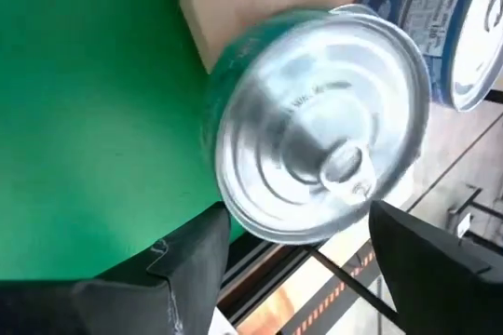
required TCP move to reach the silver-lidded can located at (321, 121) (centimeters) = right: 0.5, up: 3.3 and forward: 0.9
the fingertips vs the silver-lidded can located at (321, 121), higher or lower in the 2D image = lower
